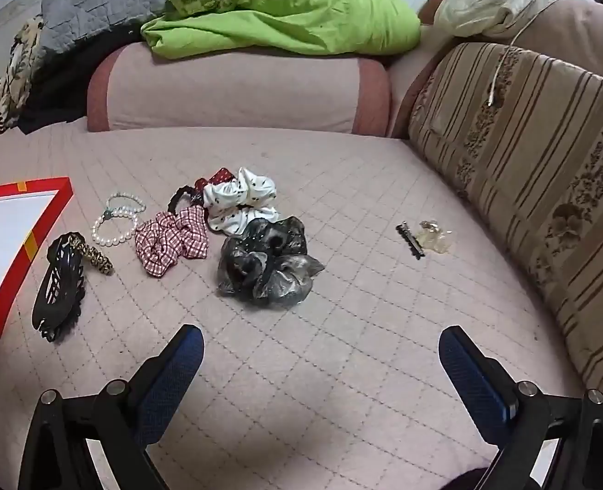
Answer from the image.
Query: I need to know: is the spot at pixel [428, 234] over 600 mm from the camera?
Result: no
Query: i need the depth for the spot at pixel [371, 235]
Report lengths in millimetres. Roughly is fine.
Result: 355
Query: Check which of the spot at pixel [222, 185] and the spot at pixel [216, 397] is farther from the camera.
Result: spot at pixel [222, 185]
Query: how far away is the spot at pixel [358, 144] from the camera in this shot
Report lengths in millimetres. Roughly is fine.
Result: 584
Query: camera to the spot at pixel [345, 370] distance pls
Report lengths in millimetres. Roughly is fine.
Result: 214
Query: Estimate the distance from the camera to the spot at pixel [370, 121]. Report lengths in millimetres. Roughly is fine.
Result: 646
